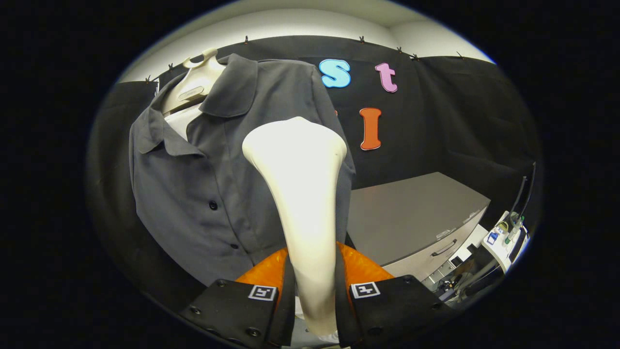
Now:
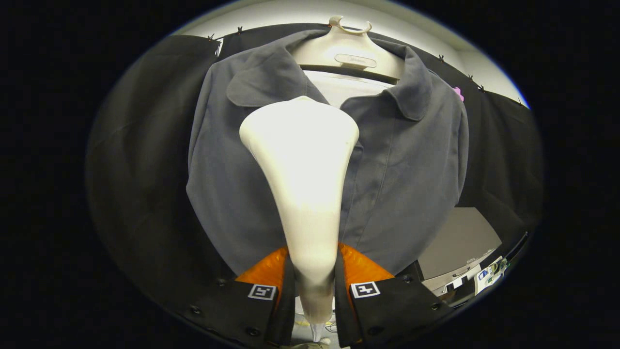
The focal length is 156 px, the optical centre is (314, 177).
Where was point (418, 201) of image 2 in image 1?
hidden
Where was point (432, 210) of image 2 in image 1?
hidden
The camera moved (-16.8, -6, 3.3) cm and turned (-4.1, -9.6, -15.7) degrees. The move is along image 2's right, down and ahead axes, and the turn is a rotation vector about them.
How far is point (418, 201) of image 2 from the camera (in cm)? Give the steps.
Match in image 1: hidden, so can't triangulate
Estimated depth ≈ 19.2 cm
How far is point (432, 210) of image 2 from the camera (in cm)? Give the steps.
Match in image 1: hidden, so can't triangulate
Estimated depth ≈ 20.0 cm
